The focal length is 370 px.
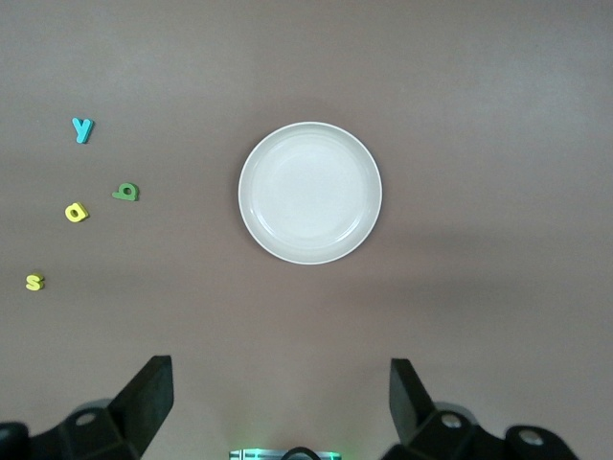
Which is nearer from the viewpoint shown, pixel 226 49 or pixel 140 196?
pixel 226 49

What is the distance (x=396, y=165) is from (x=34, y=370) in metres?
0.657

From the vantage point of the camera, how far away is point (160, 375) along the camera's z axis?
0.137 m

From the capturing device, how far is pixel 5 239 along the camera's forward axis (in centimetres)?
54.2

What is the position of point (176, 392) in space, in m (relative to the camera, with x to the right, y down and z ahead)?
(-0.220, 0.267, 0.612)

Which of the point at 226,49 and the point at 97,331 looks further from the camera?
the point at 97,331

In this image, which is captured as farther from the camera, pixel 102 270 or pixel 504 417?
pixel 504 417

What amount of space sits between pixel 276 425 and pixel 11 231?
0.515m

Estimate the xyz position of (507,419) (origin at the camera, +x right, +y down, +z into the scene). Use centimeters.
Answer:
(34.2, 32.4, 63.4)

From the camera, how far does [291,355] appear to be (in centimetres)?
59.8

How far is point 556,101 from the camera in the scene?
0.511 m

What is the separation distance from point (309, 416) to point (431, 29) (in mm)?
620

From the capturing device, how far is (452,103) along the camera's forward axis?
509 mm

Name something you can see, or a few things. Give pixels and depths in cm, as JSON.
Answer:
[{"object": "beige plate", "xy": [309, 191], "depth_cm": 52.9}]

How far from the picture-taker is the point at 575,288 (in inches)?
22.79

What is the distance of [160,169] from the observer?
522 mm

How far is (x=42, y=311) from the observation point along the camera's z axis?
0.572m

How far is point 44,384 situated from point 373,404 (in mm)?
545
